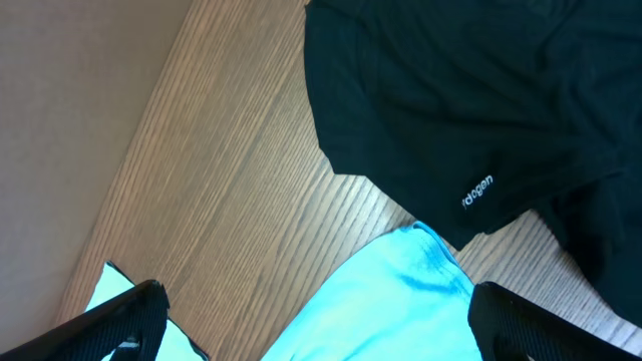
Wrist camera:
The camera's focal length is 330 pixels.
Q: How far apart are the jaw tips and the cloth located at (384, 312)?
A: My estimate: 25.6 cm.
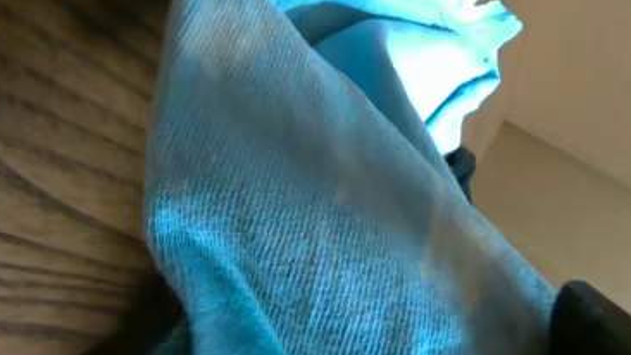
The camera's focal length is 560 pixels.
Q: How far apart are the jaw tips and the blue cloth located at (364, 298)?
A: My estimate: 1.8 cm.
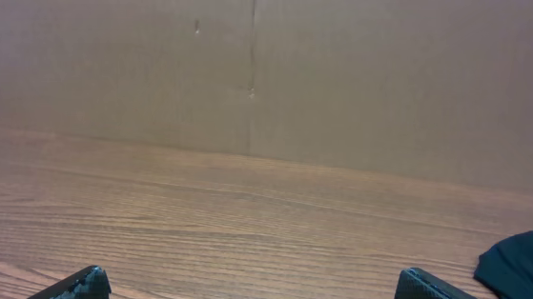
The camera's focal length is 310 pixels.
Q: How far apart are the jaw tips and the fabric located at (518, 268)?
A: My estimate: 42.9 cm.
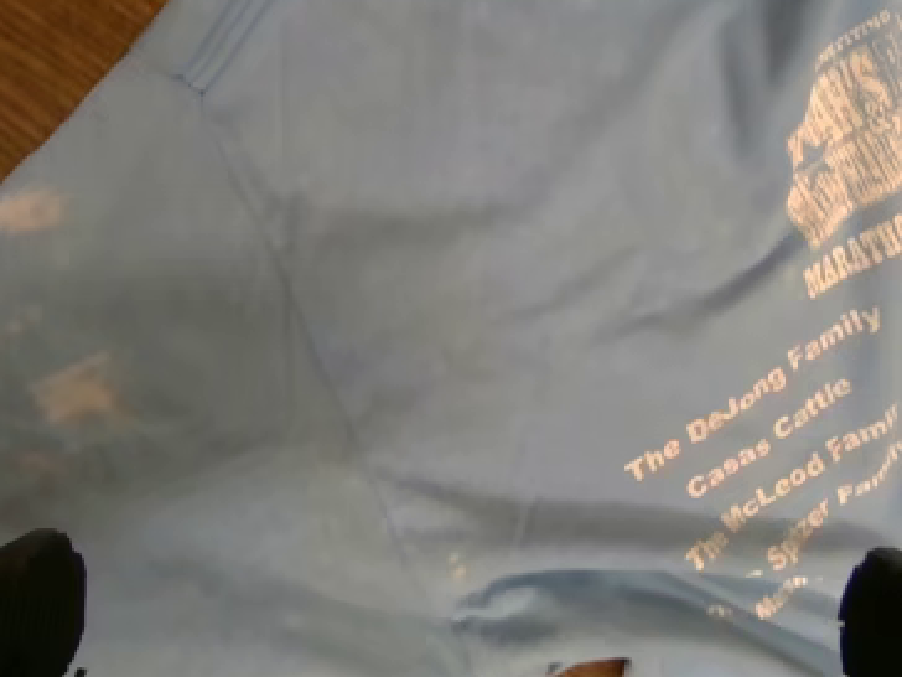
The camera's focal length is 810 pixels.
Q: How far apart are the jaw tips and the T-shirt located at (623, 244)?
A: My estimate: 19.3 cm.
